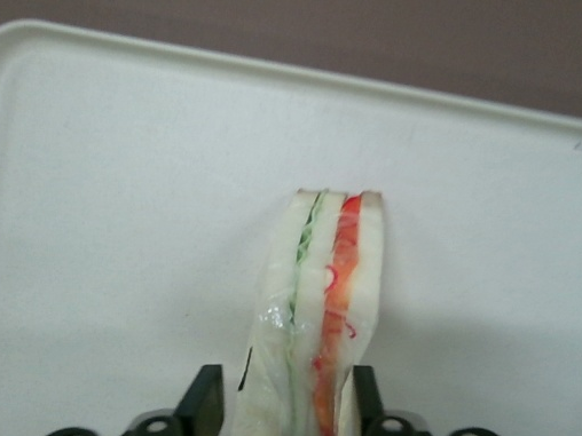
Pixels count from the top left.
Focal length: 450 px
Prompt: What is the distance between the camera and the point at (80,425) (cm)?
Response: The point at (80,425) sits about 24.3 centimeters away.

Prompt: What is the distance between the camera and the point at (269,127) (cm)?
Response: The point at (269,127) sits about 24.1 centimeters away.

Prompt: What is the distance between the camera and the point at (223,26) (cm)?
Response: The point at (223,26) sits about 24.7 centimeters away.

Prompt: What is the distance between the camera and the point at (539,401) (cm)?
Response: The point at (539,401) sits about 22.7 centimeters away.

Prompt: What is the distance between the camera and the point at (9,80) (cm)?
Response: The point at (9,80) sits about 25.1 centimeters away.

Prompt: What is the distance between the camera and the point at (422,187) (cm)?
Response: The point at (422,187) sits about 23.5 centimeters away.

